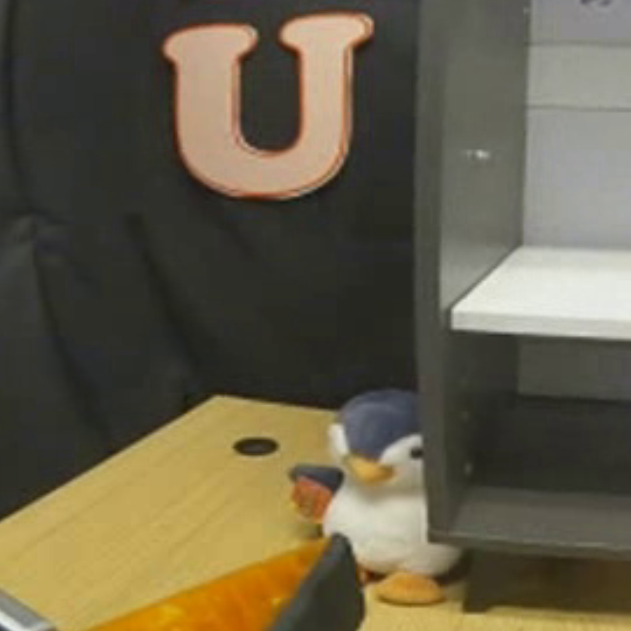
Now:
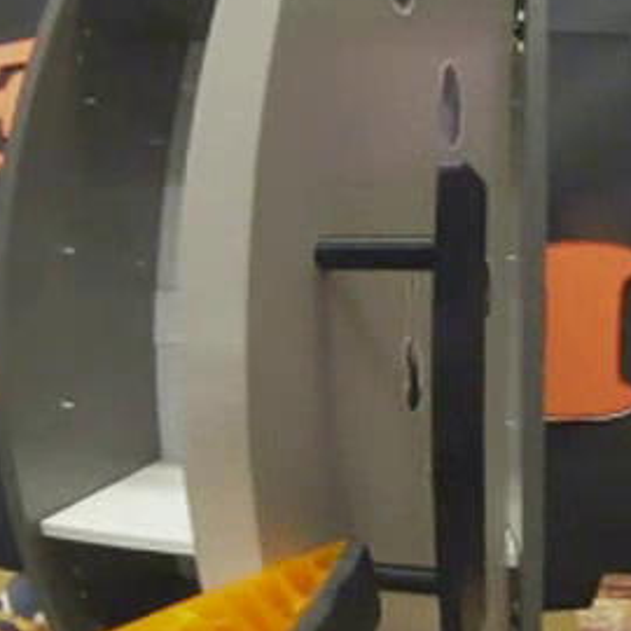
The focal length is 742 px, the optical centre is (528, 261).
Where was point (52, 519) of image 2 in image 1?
[464, 308]
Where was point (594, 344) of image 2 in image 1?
out of view
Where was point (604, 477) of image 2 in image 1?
out of view
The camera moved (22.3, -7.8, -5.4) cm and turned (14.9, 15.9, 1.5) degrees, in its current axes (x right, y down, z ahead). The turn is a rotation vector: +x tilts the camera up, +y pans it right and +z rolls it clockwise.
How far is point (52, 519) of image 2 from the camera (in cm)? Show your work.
Same point in image 1: (464, 308)
Lens distortion: too large to triangulate
Depth by eye ~ 50.5 cm
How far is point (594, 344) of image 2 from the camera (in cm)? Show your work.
Same point in image 1: out of view, so can't triangulate
Depth by eye ~ 110.9 cm
